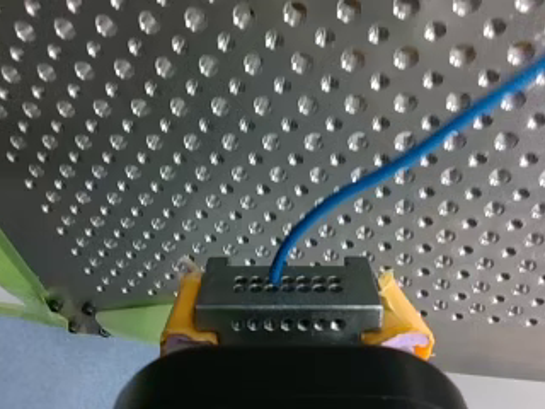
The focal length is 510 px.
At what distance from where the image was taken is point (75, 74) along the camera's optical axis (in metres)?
0.24

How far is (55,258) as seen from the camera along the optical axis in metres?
0.36

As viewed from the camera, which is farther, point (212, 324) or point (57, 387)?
point (57, 387)

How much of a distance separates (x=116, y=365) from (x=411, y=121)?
39.1cm

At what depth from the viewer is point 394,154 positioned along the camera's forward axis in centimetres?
23.3

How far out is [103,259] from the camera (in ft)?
1.15

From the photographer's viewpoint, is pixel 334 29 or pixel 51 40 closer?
pixel 334 29

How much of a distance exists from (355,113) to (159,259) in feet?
0.57

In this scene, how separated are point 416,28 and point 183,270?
215 mm

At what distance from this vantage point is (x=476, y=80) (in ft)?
0.66

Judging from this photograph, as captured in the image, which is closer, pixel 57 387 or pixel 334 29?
pixel 334 29

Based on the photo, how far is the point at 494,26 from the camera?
18.4 centimetres

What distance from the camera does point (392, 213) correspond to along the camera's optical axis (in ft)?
0.85

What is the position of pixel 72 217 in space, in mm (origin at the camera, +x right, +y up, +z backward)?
(-125, -8, -322)

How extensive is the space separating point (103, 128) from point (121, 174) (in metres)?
0.03

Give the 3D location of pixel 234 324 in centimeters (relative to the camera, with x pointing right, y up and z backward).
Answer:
(-0.9, -2.7, -11.6)

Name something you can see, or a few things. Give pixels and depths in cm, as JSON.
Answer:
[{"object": "black perforated block", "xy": [290, 295], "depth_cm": 11.7}]

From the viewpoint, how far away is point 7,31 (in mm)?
233
